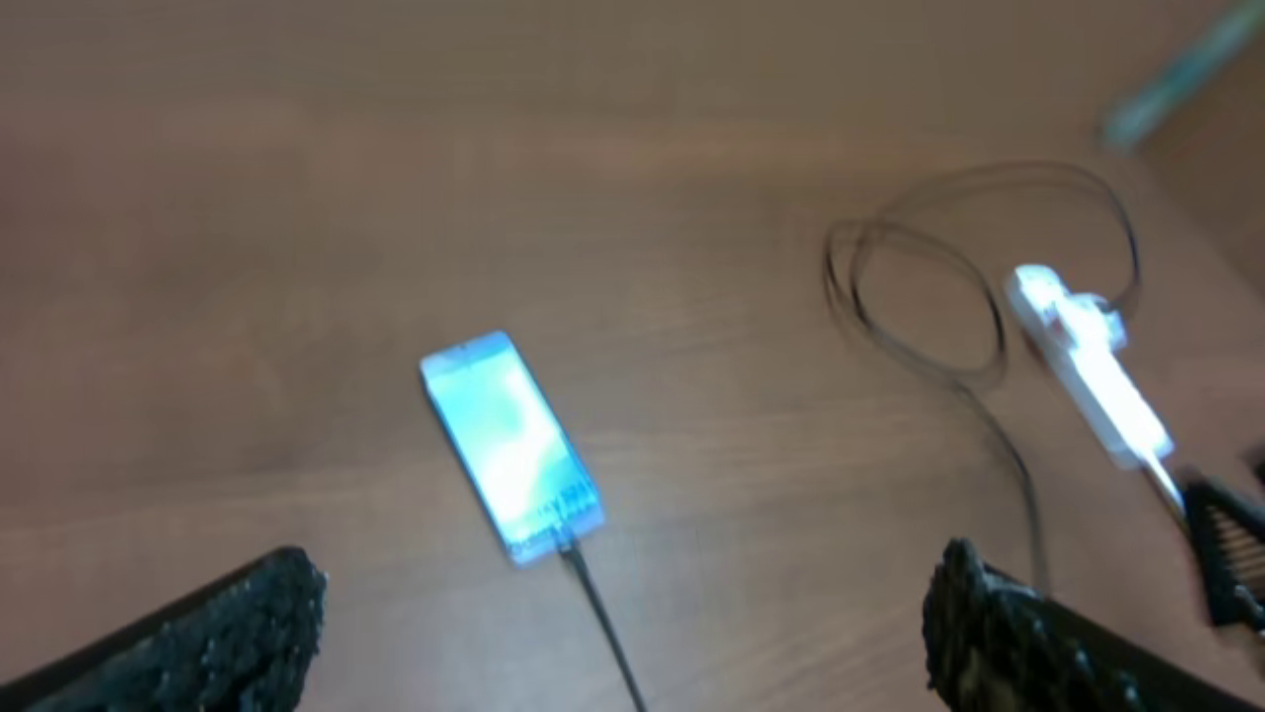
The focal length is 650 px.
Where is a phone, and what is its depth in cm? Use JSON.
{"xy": [520, 457], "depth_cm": 46.3}
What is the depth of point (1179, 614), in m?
0.537
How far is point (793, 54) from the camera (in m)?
0.690
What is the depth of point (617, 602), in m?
0.435
